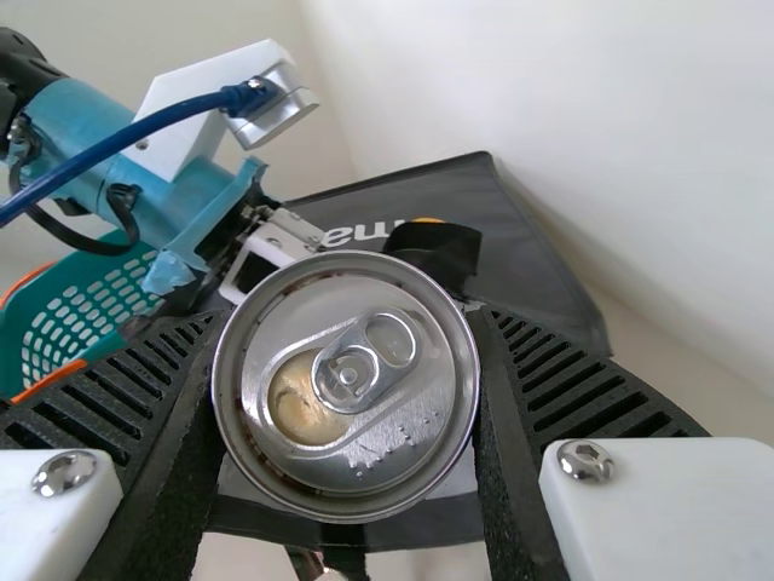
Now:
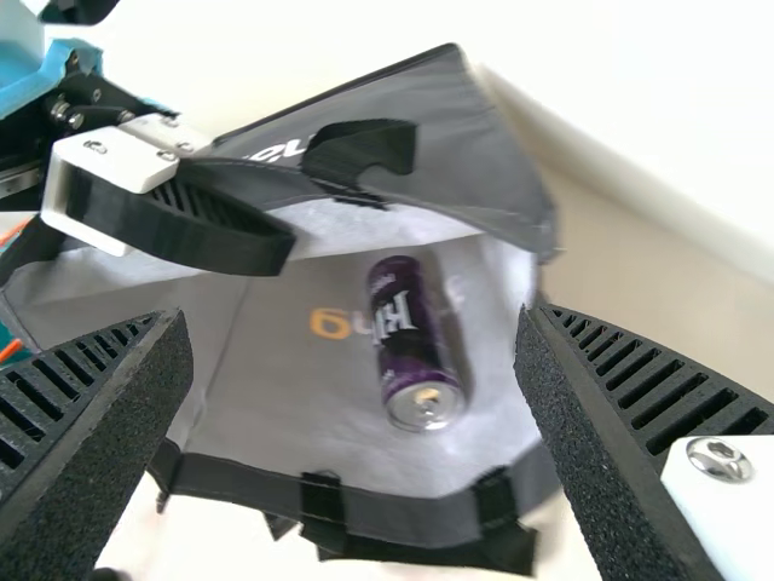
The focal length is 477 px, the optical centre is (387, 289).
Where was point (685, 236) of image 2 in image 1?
[672, 331]
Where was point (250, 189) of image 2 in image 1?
hidden
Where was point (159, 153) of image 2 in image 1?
[305, 246]
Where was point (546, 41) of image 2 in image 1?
[566, 163]
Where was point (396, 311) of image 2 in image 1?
hidden
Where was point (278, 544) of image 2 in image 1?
out of view
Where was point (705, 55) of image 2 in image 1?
[697, 197]
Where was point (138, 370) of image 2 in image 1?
on the gripper
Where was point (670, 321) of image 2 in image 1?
hidden
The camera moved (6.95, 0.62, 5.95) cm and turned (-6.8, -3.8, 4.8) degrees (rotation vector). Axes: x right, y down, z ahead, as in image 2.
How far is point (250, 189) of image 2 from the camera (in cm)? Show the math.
Match in image 1: hidden, so can't triangulate
Depth by eye ≈ 21.9 cm
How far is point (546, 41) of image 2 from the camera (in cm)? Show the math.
Match in image 1: (566, 163)
Lens distortion: small
Without the rotation = (566, 163) rotated by (6.8, 3.8, -4.8) degrees = (597, 78)
Parallax in x = 597 - 546 = 51 px
Pixels from centre = 597 - 387 = 210 px
Depth = (focal length · move right - pixels from centre · move ahead) / parallax = (477 · 6.95 - 210 · 5.95) / 51 = (3315.15 - 1249.5) / 51 = 2065.65 / 51 = 40.5 cm
